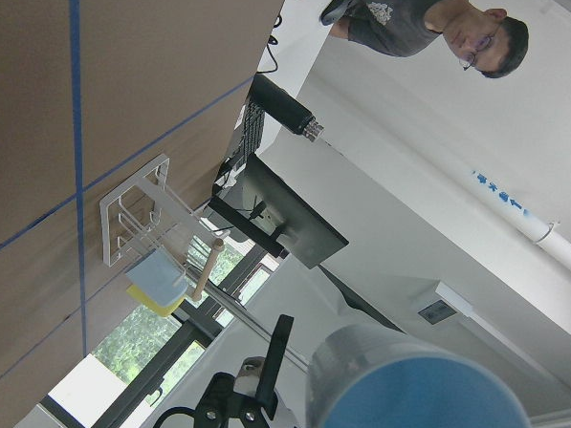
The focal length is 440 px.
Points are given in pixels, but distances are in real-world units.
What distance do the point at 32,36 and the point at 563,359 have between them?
2.93 metres

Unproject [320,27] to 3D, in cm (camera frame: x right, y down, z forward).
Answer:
(10.6, -55.9, 133.6)

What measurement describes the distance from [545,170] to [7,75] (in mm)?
2846

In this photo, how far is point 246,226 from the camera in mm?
1274

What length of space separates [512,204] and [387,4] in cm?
147.2

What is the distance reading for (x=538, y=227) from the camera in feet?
8.06

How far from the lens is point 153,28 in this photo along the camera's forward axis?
1.532ft

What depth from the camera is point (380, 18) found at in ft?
5.20

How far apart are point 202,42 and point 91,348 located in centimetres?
93.4

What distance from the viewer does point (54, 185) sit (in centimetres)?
51.1

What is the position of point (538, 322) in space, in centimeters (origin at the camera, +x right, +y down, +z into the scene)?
(137.7, 59.1, 242.3)

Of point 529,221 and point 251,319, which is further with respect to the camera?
point 529,221

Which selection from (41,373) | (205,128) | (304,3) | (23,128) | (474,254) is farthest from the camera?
(474,254)

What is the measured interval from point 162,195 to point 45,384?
685mm

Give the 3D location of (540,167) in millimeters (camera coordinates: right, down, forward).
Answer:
(1485, -270, 2605)

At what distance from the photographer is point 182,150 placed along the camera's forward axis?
0.77 m

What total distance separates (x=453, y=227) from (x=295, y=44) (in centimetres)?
160.0

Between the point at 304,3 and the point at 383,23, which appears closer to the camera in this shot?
the point at 304,3

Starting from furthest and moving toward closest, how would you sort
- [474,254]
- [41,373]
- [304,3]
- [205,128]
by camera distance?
[474,254] → [304,3] → [41,373] → [205,128]

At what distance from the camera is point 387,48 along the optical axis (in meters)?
1.66

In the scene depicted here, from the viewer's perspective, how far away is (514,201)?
2.50 m

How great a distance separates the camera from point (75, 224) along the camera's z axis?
24.30 inches
